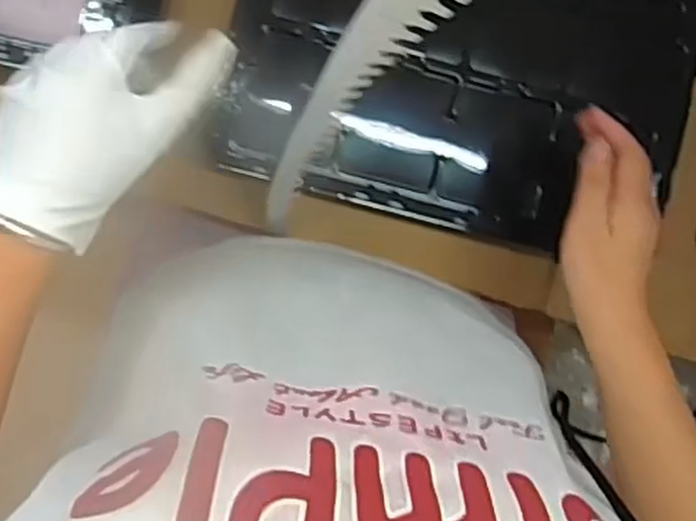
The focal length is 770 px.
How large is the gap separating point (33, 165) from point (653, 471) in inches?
15.49

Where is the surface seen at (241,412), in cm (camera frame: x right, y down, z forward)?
(-4.3, 5.7, 31.9)

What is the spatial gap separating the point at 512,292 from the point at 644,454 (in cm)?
23.3

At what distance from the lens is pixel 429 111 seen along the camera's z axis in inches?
25.47

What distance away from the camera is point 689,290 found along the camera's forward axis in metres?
0.72

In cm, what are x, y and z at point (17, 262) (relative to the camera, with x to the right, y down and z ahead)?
(-18.4, -0.1, 42.5)

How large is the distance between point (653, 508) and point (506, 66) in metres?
0.32

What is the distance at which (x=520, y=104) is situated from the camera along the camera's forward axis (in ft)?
2.02

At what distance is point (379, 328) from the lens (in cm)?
44.2

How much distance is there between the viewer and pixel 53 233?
0.42 meters

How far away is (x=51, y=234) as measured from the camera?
42.0cm

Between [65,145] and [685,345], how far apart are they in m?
0.58

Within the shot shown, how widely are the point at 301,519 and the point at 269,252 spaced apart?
11.73 inches

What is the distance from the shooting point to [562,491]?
1.033ft

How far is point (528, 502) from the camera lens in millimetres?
302

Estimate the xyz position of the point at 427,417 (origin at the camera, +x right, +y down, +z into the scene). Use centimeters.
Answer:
(3.3, 6.4, 34.9)

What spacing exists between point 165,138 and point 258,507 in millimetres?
232

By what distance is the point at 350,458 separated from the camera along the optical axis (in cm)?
30.5
